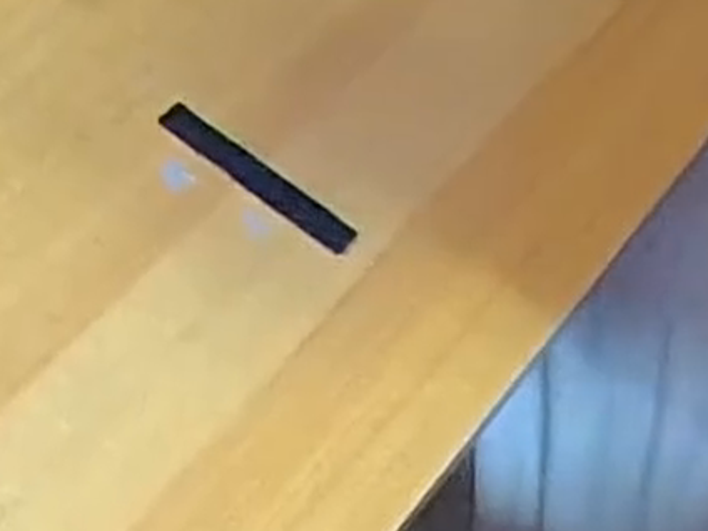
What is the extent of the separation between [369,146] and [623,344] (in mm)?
118

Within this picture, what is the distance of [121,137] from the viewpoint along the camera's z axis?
0.37 metres

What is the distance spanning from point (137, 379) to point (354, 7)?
0.17 meters

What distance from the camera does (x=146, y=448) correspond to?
0.32 metres

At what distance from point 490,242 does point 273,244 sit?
6.3cm

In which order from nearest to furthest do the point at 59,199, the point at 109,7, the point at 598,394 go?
1. the point at 59,199
2. the point at 109,7
3. the point at 598,394

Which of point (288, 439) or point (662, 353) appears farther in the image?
point (662, 353)

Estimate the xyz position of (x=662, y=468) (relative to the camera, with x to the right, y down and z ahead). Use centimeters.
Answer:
(10.1, 6.6, 42.2)

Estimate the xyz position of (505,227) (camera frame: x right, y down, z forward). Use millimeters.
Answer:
(44, -11, 368)

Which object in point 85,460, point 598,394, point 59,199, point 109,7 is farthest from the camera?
point 598,394

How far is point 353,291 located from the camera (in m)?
0.35

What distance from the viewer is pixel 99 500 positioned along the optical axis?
0.31 meters

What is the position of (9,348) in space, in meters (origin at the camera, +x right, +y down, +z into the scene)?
(-0.092, 0.022, 0.326)

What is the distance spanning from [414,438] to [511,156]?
10.0 centimetres

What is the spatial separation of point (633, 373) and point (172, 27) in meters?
0.19

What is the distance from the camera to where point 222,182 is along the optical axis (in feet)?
1.19

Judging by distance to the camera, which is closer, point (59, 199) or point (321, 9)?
point (59, 199)

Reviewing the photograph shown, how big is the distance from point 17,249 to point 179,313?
0.05 m

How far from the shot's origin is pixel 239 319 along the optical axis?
0.34 m

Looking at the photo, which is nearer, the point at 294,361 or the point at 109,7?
the point at 294,361

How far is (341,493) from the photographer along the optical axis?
0.32 metres

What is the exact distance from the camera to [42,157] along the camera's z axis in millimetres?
361

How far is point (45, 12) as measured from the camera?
39.0 centimetres
